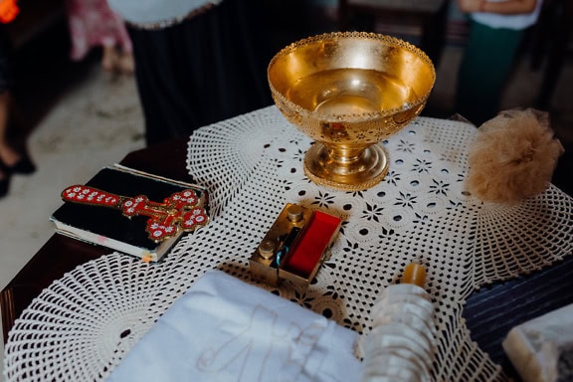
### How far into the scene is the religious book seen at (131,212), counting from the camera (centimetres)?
Around 103 centimeters.

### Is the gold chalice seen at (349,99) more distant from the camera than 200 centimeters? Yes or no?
no

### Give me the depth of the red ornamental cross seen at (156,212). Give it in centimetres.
103 centimeters from the camera.

